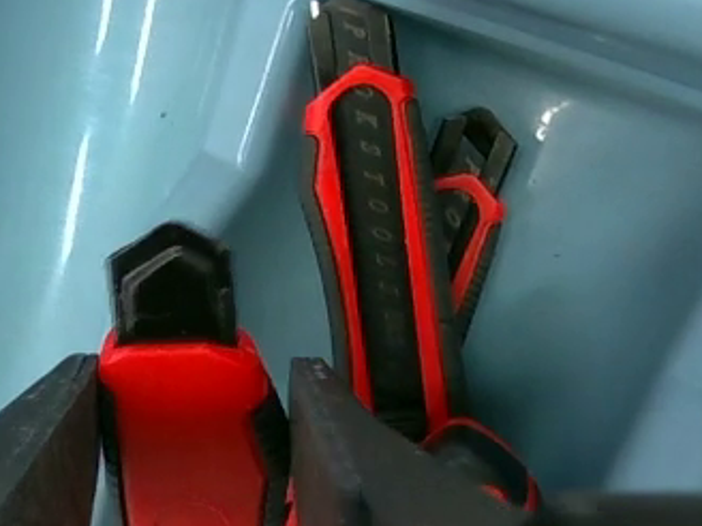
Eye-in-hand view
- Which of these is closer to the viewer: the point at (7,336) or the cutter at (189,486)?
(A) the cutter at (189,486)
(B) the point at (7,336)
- A
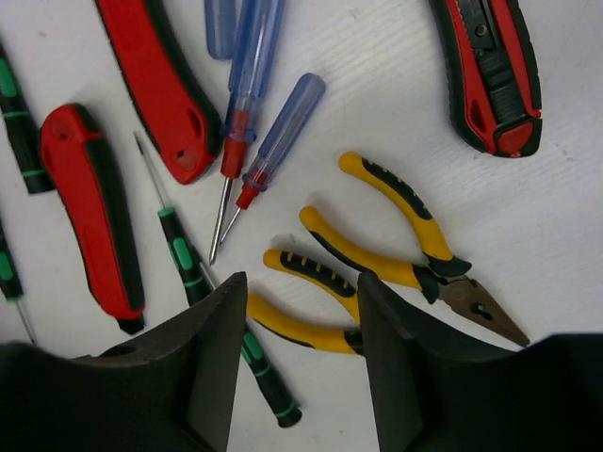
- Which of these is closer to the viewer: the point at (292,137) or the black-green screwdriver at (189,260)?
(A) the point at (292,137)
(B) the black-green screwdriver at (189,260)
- A
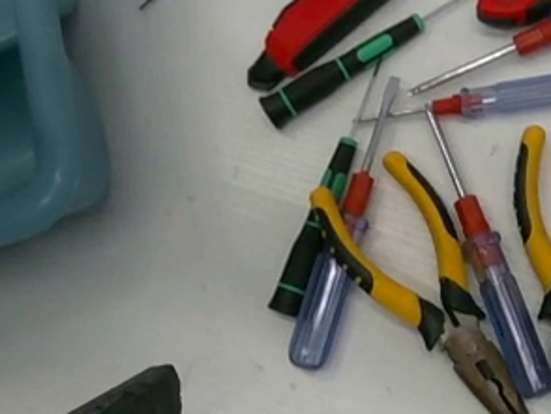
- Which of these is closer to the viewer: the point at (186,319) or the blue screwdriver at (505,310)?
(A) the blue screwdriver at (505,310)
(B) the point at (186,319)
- A
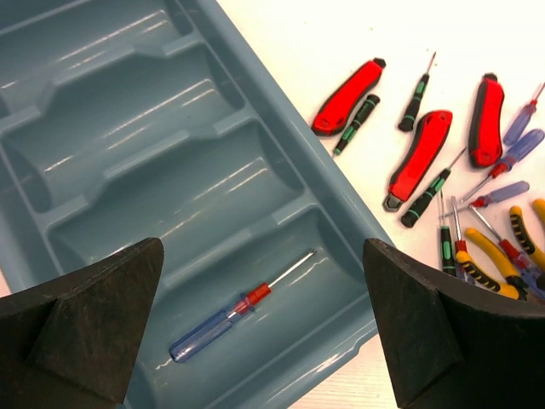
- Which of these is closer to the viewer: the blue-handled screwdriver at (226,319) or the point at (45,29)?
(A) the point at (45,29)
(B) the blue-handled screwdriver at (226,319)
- B
